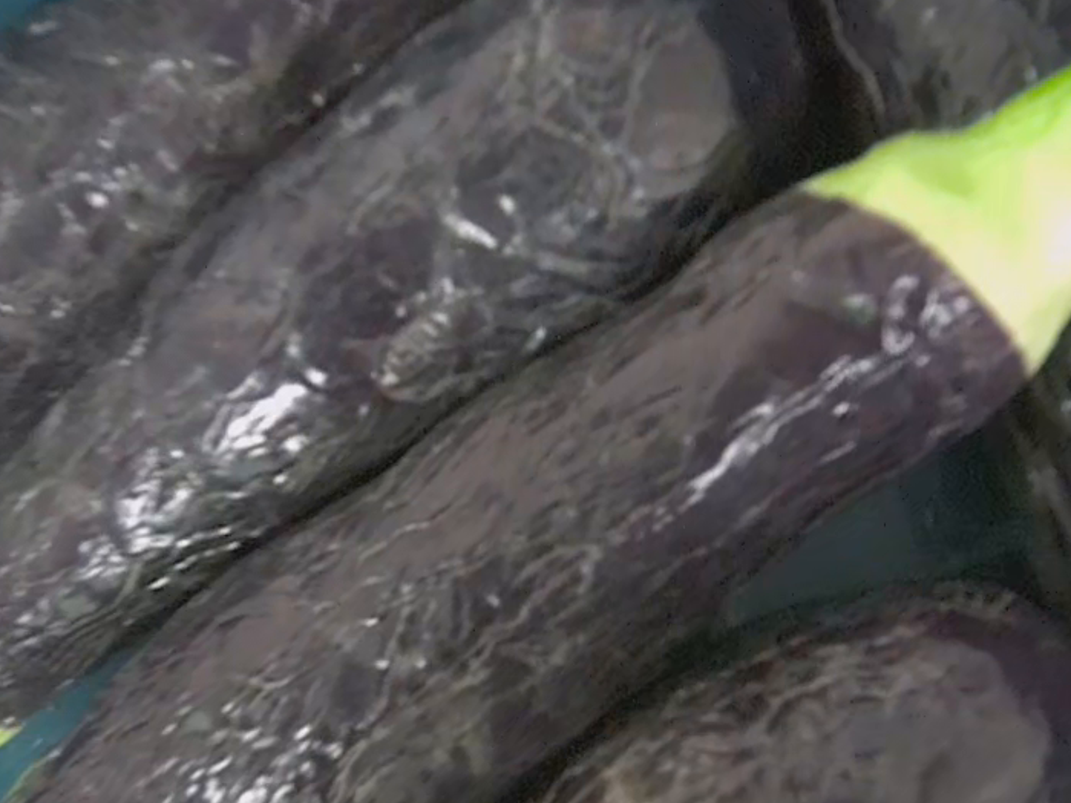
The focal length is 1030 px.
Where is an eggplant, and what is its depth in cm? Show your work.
Location: (417, 644)
Endpoints: (490, 391), (693, 641)
Size in the image = √((693 - 490)² + (641 - 391)²) = 322 px
Physical size ≈ 3.3 cm
Depth = focal length × physical size / size in the image = 1030 × 3.3 / 322 = 10.6 cm
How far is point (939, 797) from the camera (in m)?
0.095
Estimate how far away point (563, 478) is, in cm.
10.5
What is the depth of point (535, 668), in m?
0.107
